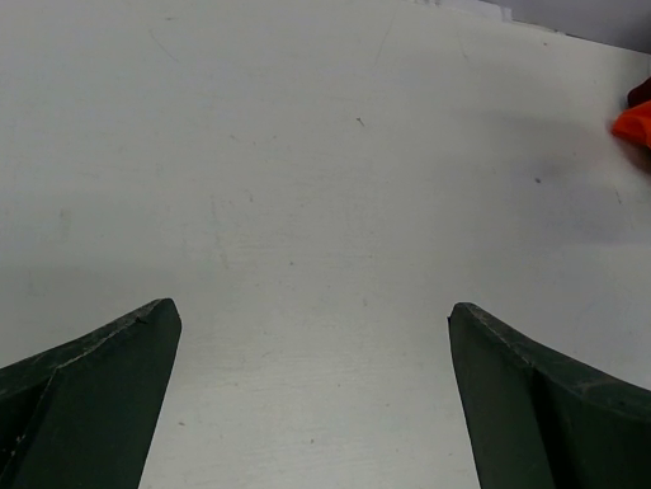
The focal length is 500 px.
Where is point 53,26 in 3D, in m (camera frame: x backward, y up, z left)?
(-0.419, 0.183, 0.227)

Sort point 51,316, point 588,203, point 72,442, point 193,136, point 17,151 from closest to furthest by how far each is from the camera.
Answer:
point 72,442, point 51,316, point 17,151, point 193,136, point 588,203

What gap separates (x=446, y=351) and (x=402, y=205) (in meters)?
0.14

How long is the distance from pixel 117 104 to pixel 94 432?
0.37m

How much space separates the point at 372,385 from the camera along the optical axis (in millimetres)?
394

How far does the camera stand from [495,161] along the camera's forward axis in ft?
1.71

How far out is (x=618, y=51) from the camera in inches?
26.27

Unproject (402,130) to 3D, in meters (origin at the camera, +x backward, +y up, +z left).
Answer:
(-0.498, 0.113, -0.077)

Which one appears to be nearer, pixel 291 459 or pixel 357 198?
pixel 291 459

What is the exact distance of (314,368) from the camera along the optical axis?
38.4 centimetres

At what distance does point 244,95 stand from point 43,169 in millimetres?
177

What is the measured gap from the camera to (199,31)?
18.25 inches

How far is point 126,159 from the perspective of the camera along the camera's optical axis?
39.7cm

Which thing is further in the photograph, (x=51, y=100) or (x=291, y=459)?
(x=51, y=100)

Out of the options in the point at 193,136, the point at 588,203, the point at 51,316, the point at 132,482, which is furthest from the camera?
the point at 588,203

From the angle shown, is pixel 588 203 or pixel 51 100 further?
pixel 588 203

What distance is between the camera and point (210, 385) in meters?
0.36

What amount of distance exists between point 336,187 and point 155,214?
0.16 m

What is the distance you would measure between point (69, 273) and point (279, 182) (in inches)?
7.08

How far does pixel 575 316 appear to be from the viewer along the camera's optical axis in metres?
0.48

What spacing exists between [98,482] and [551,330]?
1.482 ft

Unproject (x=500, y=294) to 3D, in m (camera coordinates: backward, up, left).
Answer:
(-0.464, -0.047, -0.164)

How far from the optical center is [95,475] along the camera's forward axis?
100 millimetres
